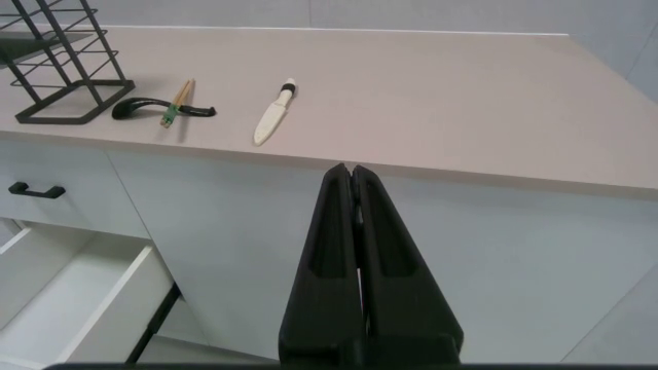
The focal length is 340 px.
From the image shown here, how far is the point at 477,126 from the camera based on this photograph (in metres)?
0.49

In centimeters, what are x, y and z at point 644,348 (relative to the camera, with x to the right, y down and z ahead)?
(58.7, 29.3, 60.1)

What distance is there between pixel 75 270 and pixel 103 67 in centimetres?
49.4

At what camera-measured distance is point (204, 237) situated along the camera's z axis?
2.035 ft

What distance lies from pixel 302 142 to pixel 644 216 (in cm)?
44.6

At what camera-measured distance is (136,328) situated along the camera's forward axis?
2.190 ft

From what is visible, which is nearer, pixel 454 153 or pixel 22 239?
pixel 454 153

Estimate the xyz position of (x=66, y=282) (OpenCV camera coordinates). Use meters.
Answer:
(-0.613, 0.226, 0.801)

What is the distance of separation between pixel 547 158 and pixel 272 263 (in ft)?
1.55

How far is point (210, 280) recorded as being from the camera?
718 millimetres

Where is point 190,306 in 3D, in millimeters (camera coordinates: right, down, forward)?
(-327, 295, 829)

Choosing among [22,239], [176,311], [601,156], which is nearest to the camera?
[601,156]

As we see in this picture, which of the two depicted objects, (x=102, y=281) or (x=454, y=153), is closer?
(x=454, y=153)

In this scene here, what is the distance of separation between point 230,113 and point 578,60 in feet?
2.40

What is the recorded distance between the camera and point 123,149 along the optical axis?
0.50 metres

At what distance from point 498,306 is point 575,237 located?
0.642 feet

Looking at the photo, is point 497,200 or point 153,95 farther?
point 153,95

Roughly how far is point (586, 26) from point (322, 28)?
678 millimetres

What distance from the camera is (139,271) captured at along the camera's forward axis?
661 millimetres

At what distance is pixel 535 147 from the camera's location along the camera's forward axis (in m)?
0.45

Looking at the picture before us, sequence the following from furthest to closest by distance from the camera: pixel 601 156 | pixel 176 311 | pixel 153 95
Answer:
pixel 176 311, pixel 153 95, pixel 601 156

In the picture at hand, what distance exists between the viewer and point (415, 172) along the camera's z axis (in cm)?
42.2

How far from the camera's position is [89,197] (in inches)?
24.25
